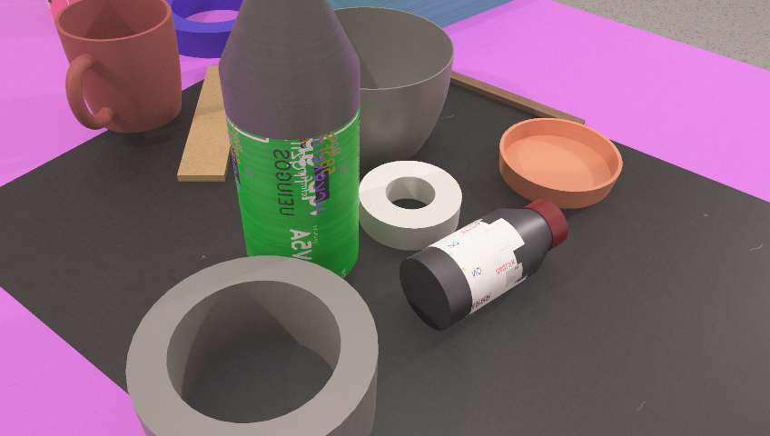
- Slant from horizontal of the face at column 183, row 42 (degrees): 90
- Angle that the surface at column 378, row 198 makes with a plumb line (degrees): 90
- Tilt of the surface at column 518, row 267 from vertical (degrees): 21
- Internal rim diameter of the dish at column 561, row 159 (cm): 7.9
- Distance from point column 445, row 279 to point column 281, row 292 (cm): 8.3
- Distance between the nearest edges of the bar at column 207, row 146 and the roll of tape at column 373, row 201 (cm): 9.5
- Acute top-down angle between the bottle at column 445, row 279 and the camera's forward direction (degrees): 51
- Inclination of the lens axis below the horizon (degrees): 43
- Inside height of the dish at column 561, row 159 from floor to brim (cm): 1.3
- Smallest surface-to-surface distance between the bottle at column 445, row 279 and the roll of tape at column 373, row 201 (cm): 1.7
